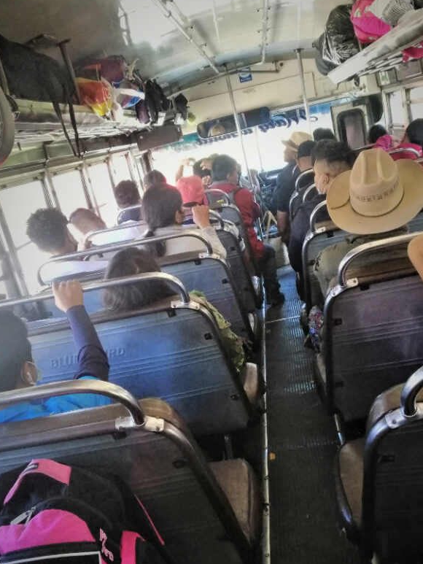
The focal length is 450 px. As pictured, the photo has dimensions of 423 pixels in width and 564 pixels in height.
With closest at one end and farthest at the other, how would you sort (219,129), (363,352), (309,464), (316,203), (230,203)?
(363,352) < (309,464) < (316,203) < (230,203) < (219,129)

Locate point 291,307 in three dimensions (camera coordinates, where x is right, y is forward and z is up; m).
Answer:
(0.98, 5.52, -0.32)

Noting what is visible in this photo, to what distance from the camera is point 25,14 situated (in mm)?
3051

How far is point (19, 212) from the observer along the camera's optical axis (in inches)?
185

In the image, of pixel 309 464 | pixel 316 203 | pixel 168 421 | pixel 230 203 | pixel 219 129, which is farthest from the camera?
pixel 219 129

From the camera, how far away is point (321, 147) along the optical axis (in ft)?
12.4

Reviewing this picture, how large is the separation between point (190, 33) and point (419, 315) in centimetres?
458

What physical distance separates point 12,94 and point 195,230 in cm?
138

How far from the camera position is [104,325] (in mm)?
2293

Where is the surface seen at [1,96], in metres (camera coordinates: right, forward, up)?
(-0.94, 2.12, 0.82)

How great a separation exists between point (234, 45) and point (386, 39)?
4415 mm

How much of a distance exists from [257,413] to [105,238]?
129 inches

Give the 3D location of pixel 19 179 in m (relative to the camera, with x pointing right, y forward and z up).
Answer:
(-1.96, 4.79, 1.04)

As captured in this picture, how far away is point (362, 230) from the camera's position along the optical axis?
2.49 metres

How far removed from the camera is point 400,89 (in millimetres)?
8157

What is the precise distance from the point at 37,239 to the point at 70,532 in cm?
345

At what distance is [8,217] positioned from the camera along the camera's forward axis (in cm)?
445

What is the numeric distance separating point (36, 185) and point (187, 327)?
3.87m

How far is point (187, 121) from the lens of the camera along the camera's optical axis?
38.3ft

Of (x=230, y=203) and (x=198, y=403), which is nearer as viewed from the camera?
(x=198, y=403)

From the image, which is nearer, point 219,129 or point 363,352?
point 363,352

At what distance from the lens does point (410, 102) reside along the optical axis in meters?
7.81

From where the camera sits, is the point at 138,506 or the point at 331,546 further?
the point at 331,546
